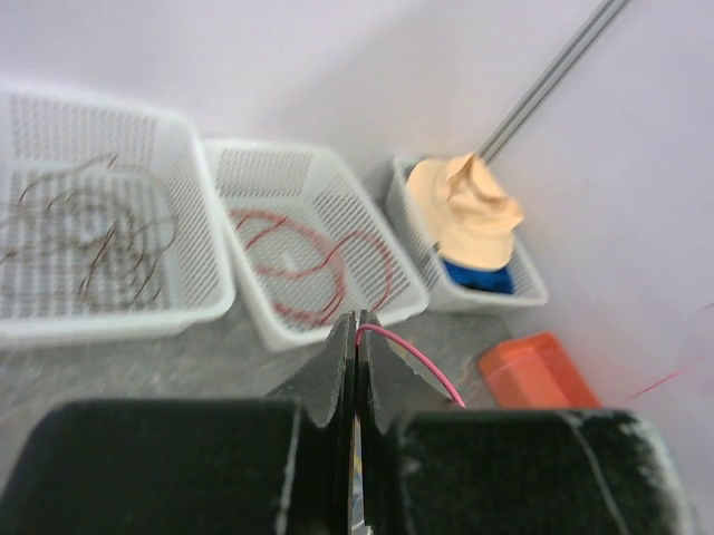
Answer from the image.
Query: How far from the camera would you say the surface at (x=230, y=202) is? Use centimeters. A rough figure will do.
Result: 71 cm, roughly.
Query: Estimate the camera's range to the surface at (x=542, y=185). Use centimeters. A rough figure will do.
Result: Estimated at 87 cm.
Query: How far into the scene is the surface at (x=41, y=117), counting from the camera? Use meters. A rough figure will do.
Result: Maybe 0.55 m.
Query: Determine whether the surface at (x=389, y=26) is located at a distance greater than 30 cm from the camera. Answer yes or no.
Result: Yes.
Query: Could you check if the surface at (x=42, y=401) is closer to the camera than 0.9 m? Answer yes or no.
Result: Yes.
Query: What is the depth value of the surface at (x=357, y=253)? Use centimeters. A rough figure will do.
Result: Somewhere near 73 cm.
